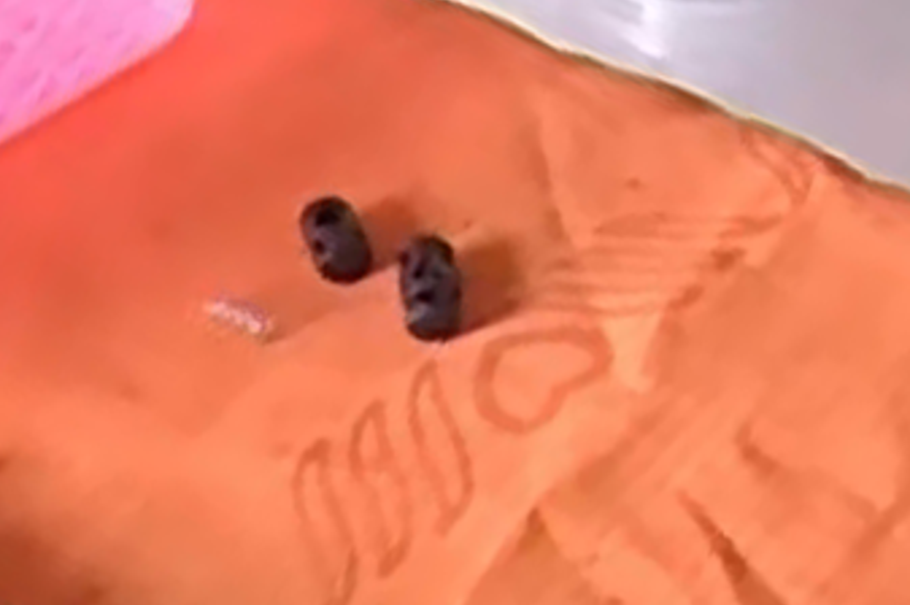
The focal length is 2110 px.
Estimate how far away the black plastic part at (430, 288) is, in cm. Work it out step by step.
Edge pixels: (430, 234), (430, 343)
Real span: about 2.5 cm
Apparent span = 343 - 234 = 109 px
Distance from the camera = focal length * real span / apparent span = 2110 * 2.5 / 109 = 48.4 cm
